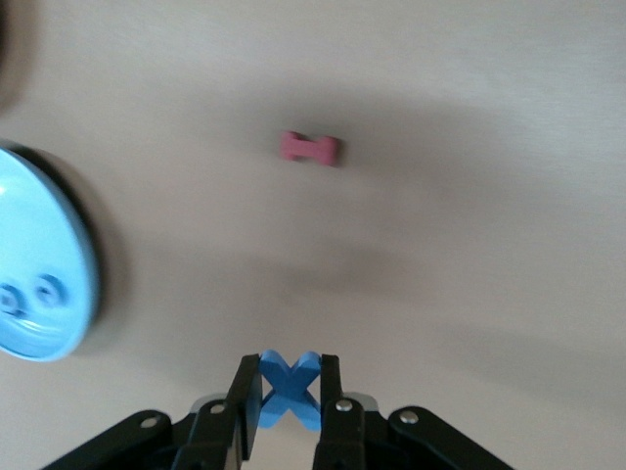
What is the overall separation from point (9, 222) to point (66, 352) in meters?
0.122

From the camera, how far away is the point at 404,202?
8.56 inches

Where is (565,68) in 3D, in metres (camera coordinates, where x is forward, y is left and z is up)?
(0.177, -0.118, 0.079)

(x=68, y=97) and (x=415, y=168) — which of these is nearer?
(x=415, y=168)

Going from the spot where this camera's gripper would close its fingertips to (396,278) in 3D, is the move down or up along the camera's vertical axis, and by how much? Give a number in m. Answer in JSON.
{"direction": "up", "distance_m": 0.034}

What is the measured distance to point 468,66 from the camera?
18.9 centimetres

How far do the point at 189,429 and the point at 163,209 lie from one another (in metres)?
0.191

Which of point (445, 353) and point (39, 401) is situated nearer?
point (445, 353)

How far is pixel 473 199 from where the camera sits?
0.205 meters

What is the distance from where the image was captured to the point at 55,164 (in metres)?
0.295

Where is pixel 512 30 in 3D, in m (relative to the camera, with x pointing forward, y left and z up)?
(0.179, -0.094, 0.098)

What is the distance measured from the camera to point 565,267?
200 millimetres

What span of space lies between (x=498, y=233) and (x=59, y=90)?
1.028 feet

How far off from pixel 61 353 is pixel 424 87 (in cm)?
35.8

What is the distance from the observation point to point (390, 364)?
0.249 meters

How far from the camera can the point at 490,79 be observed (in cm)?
18.7

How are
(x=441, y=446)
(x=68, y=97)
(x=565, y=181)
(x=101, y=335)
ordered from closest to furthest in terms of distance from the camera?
(x=441, y=446), (x=565, y=181), (x=68, y=97), (x=101, y=335)

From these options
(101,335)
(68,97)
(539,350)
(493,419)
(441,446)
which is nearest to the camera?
(441,446)

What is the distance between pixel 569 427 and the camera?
0.730 ft

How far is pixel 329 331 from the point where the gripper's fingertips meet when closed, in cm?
9.5

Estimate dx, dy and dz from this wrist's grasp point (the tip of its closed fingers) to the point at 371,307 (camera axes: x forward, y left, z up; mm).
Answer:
(78, -47, 14)

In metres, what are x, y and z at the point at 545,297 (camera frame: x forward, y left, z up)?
(0.208, -0.127, -0.033)

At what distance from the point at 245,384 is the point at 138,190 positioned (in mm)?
196

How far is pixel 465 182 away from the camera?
20.4cm

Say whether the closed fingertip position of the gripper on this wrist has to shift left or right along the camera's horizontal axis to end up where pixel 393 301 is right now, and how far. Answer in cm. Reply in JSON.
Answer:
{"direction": "right", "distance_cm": 6.0}

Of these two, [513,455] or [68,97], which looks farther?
[68,97]

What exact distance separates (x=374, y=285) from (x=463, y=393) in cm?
8.9
